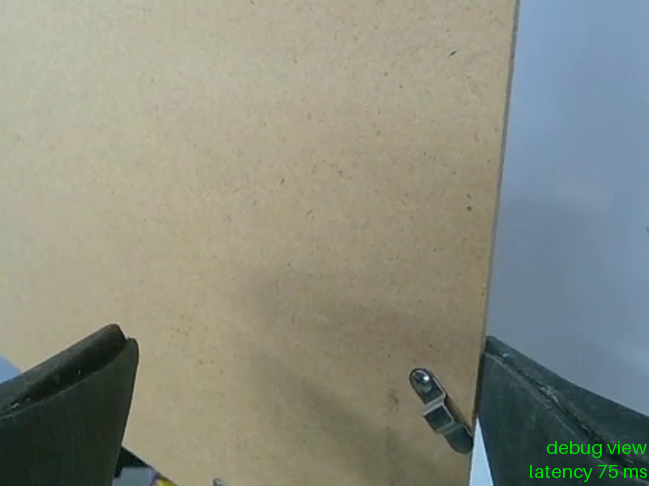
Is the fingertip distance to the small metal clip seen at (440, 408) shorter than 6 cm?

Yes

